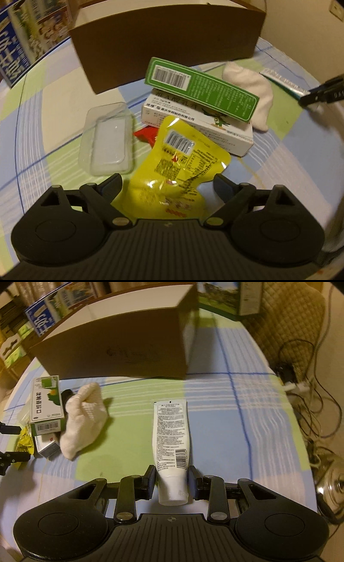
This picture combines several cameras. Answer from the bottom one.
range to the spot at pixel x=295, y=459 = 6.1 inches
the white tube at pixel x=171, y=437 range from camera = 6.4 inches
camera distance difference the spot at pixel x=247, y=308 vs the spot at pixel x=194, y=393 = 3.0 inches
closer to viewer the spot at pixel x=255, y=389 vs the spot at pixel x=137, y=306 = the spot at pixel x=255, y=389
camera proximity the spot at pixel x=273, y=367 vs the spot at pixel x=206, y=370 = the spot at pixel x=206, y=370
